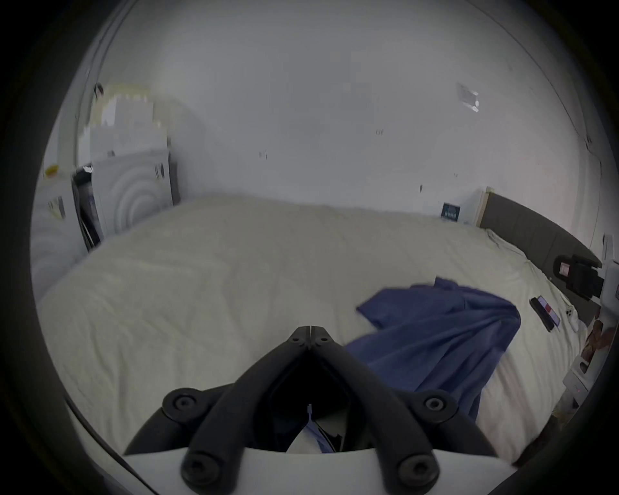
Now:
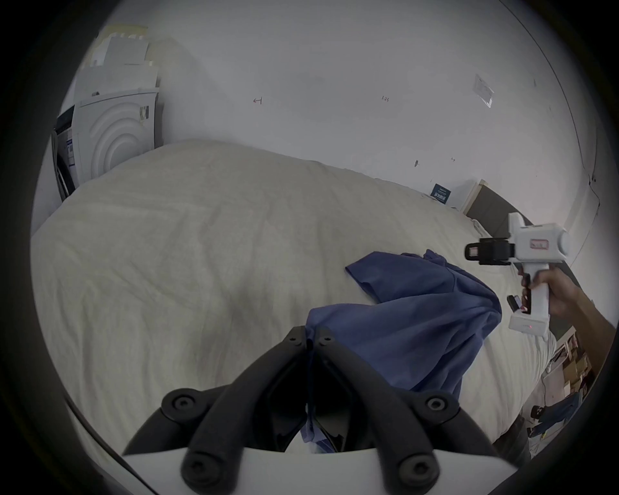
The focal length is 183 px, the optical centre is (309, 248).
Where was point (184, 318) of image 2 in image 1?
[212, 361]
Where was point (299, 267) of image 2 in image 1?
[313, 312]
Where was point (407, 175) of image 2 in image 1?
[414, 201]
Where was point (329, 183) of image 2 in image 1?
[339, 225]
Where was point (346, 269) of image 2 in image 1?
[357, 309]
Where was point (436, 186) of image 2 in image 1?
[445, 205]
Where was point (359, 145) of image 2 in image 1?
[363, 181]
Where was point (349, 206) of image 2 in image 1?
[358, 246]
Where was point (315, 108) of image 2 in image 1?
[316, 153]
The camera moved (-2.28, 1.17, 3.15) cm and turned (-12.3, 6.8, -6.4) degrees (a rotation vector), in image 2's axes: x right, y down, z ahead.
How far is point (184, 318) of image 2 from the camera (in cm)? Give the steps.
Match in image 1: (212, 361)
Lens distortion: too large to triangulate
Depth ≈ 17.0 cm
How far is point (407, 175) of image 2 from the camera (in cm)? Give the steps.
Match in image 1: (414, 201)
Lens distortion: too large to triangulate
Depth ≈ 99.6 cm
